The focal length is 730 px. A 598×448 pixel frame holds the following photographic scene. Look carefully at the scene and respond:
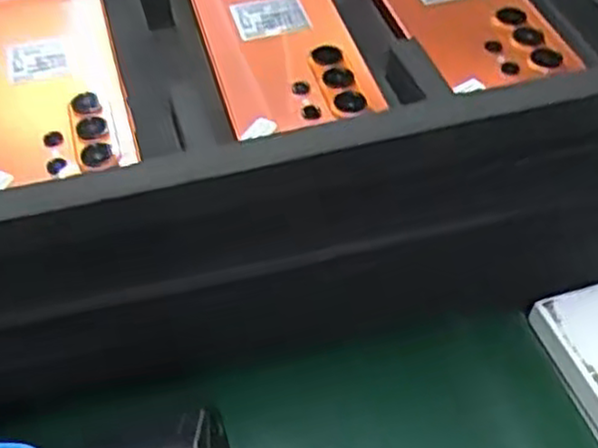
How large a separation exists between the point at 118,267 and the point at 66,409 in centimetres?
10.7

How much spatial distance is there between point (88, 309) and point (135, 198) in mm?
71

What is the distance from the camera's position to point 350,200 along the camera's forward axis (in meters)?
0.352

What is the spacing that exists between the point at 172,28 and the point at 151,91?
7.8cm

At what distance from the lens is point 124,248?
1.098ft

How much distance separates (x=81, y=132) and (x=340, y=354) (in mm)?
193

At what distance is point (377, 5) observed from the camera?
0.478 meters

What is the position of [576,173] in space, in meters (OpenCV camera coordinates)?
(0.139, -0.023, 0.380)

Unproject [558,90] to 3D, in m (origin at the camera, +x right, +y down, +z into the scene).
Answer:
(0.119, -0.059, 0.355)

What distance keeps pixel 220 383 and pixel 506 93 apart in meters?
0.216

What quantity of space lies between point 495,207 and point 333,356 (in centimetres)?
12.7

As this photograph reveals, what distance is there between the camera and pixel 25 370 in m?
0.366

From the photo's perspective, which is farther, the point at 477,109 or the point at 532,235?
the point at 532,235

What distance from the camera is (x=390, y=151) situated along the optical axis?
34.1 cm

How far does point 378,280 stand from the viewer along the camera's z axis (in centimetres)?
39.6

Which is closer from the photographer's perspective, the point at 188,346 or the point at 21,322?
the point at 21,322

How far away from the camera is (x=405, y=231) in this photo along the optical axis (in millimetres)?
378

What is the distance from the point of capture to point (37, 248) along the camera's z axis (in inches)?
12.34

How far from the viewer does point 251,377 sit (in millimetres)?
421

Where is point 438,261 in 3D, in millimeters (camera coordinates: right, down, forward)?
(76, 22, 399)

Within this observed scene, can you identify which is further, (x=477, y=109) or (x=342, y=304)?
(x=342, y=304)
